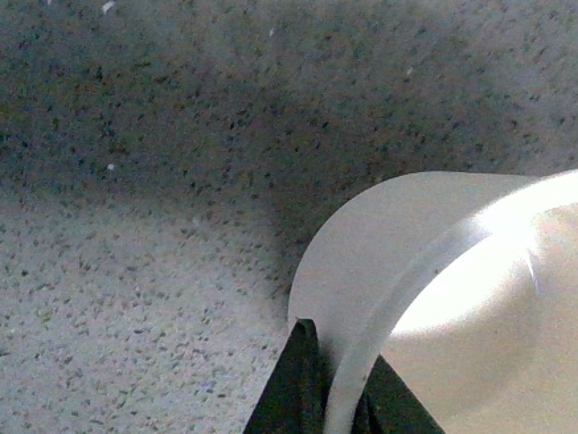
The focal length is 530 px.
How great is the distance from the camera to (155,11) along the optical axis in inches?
7.12

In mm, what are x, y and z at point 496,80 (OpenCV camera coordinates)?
(72, -48, 187)

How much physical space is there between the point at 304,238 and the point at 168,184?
5.0 centimetres

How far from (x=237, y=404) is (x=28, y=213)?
0.317 ft

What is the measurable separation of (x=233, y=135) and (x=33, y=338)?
0.097 metres

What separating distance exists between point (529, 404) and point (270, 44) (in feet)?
0.463

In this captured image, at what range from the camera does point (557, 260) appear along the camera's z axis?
160 mm

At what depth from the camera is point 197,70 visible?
181 mm

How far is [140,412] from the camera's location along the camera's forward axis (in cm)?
17.8

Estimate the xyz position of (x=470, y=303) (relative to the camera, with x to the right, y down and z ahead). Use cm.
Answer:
(6.0, 2.9, 17.7)

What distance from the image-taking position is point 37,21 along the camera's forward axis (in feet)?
0.587

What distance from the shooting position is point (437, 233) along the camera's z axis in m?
0.073

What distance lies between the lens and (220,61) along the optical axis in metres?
0.181

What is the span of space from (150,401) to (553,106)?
0.174m

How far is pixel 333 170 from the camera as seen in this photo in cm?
18.3

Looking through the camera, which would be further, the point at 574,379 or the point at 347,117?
the point at 347,117

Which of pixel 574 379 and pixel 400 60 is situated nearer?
pixel 574 379

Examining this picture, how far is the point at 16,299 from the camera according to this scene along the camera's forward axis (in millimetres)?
176

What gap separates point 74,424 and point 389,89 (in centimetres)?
15.8

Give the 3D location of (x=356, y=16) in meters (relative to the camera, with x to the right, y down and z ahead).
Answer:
(0.023, -0.069, 0.185)
